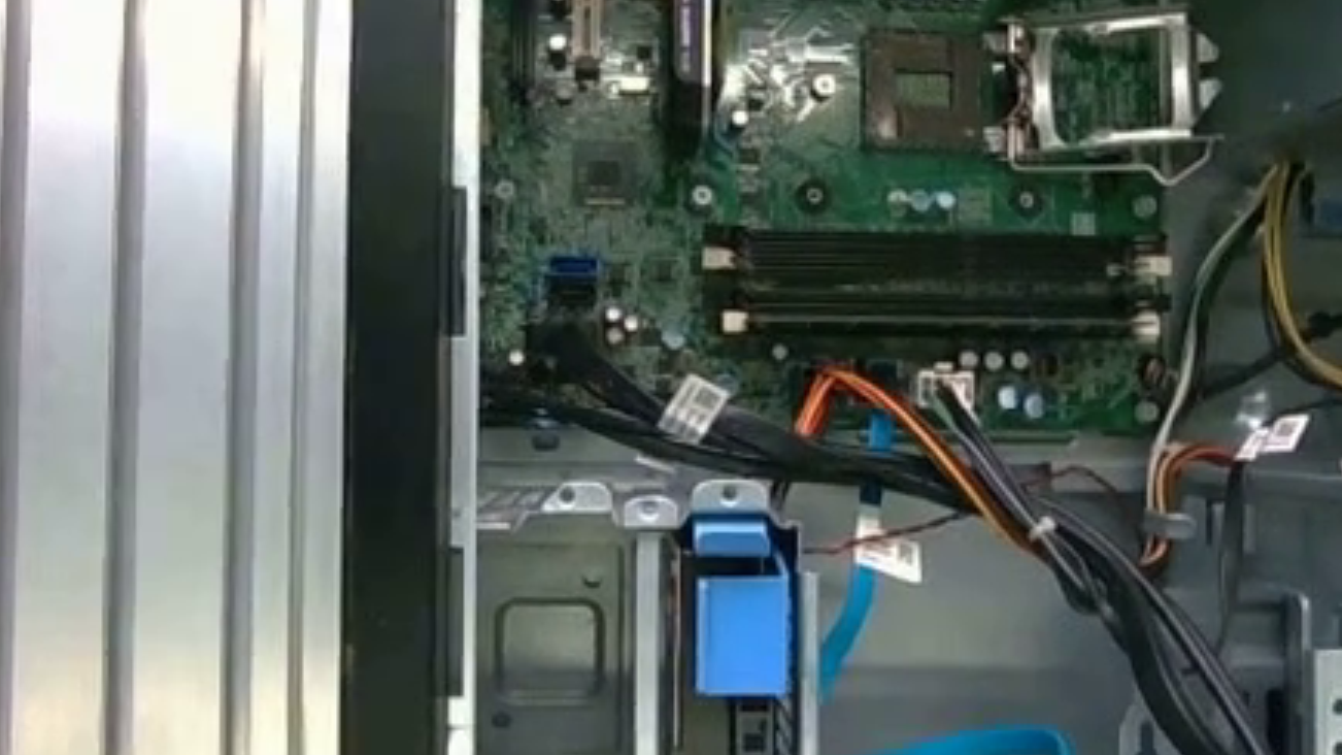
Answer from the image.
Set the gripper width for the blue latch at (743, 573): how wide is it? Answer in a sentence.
The physical width of the blue latch at (743, 573) comes out to 22 millimetres.

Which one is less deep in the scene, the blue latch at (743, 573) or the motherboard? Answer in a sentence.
Between the blue latch at (743, 573) and the motherboard, the one more in the foreground is the blue latch.

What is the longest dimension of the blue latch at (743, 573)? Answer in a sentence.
Tip to tip, the blue latch at (743, 573) measures about 40 millimetres.

